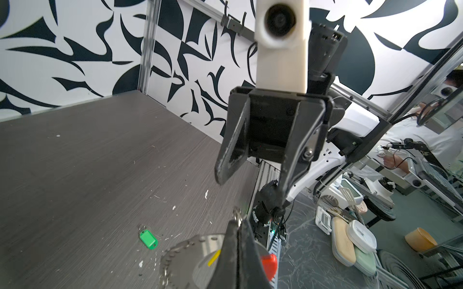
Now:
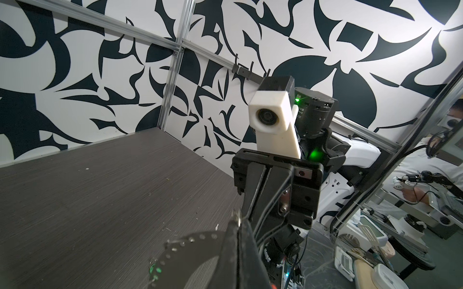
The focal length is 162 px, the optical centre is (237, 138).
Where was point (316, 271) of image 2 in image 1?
[298, 228]
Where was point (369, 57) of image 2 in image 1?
[375, 13]
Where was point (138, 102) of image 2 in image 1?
[111, 60]
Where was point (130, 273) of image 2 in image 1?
[119, 239]
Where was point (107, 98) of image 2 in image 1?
[70, 52]
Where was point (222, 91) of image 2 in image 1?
[210, 49]
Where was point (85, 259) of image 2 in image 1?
[68, 228]
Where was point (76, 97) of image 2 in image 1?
[28, 49]
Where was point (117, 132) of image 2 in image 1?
[90, 95]
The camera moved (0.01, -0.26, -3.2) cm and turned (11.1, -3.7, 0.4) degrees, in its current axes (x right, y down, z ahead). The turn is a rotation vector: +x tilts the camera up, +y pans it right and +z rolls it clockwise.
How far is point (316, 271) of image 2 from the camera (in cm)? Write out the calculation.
In image 1: (298, 228)
Lens distortion: small, but non-square pixels can throw off triangulation
Estimated depth ≈ 54.5 cm
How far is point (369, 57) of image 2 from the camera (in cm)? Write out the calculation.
In image 1: (375, 13)
Lens distortion: small, but non-square pixels can throw off triangulation
Estimated depth ≈ 57.2 cm
